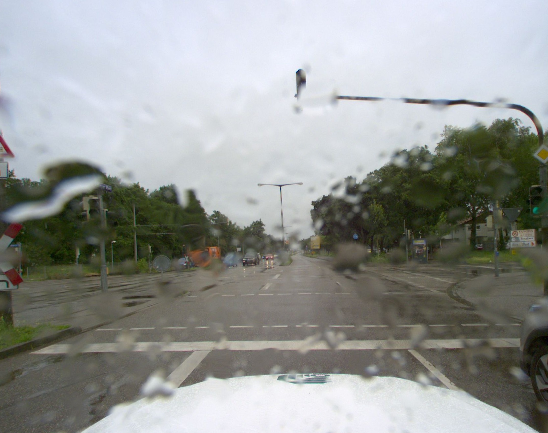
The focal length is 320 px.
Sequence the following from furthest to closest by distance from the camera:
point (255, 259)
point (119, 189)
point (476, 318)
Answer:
point (119, 189) > point (255, 259) > point (476, 318)

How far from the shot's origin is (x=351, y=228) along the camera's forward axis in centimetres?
5064

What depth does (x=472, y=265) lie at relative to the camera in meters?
22.9

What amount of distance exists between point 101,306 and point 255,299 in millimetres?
4904

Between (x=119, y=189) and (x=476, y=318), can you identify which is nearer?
(x=476, y=318)

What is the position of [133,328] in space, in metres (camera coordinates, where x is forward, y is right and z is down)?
(6.84, -2.93, 2.34)

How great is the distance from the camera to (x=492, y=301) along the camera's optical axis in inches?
339

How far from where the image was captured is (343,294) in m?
11.0

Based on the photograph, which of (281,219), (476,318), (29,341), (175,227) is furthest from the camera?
(175,227)

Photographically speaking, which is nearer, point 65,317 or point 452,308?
point 65,317

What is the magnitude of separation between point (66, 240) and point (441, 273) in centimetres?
1779

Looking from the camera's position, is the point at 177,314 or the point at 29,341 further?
the point at 177,314

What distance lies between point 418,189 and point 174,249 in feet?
199

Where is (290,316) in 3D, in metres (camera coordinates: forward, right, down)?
(7.35, 0.41, 2.31)

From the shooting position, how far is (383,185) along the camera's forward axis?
5180 cm

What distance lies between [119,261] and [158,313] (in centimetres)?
5031

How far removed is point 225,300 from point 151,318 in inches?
104

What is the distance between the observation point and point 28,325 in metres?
6.60

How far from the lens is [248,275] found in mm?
21558

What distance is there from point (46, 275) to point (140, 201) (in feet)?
201

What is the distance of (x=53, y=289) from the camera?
6.93 m

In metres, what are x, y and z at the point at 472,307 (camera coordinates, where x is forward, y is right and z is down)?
(8.10, 5.42, 2.43)

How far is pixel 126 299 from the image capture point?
1188cm
